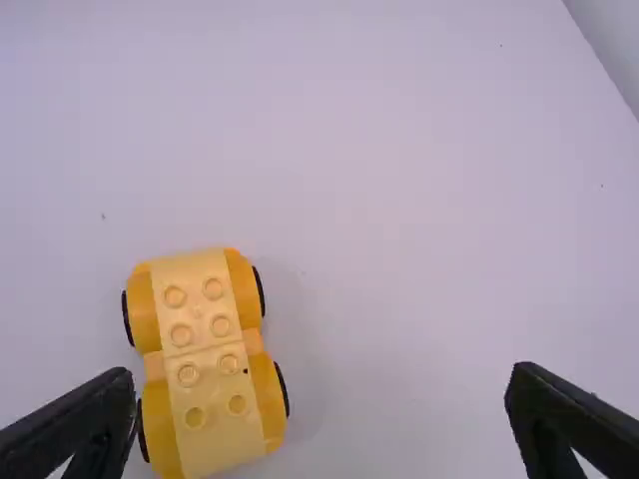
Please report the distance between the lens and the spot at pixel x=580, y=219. 28.9 cm
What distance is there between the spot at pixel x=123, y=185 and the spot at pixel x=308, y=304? 12.0 cm
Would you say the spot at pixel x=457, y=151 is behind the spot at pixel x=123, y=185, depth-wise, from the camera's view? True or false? true
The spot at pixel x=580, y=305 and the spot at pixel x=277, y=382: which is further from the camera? the spot at pixel x=580, y=305
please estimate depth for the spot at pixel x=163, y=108 23.3 cm
